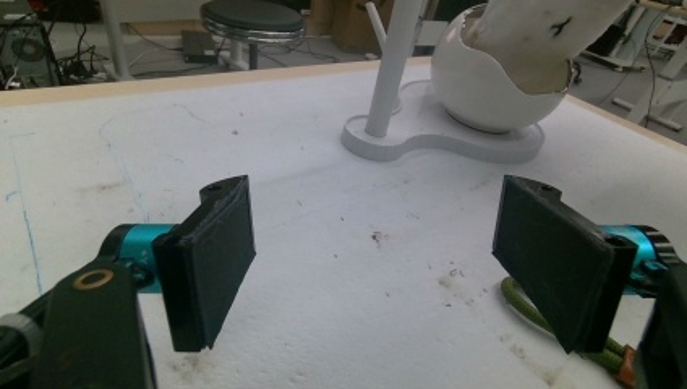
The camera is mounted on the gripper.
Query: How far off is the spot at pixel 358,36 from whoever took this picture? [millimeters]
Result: 2539
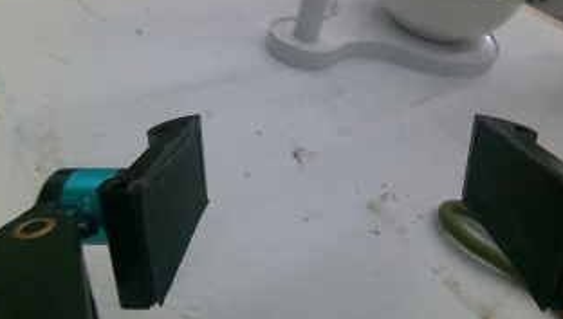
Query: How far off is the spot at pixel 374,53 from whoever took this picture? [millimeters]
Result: 323
